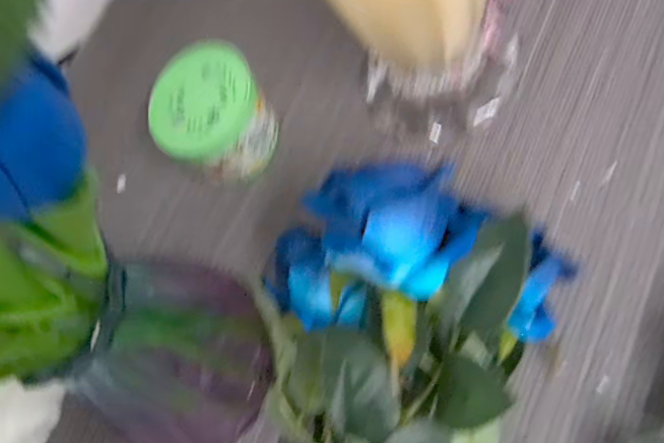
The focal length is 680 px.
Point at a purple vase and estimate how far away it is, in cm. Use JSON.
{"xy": [178, 362], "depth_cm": 30.4}
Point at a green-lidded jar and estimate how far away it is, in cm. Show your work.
Position in the image: (208, 98)
Opposite edges: (176, 54), (240, 179)
Apparent size = √((240 - 176)² + (179 - 54)²) = 140 px
Real size ≈ 8.2 cm
Depth = focal length × real size / apparent size = 680 × 8.2 / 140 = 39.8 cm
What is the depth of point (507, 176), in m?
0.364
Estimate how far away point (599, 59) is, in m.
0.371
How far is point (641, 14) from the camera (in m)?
0.373
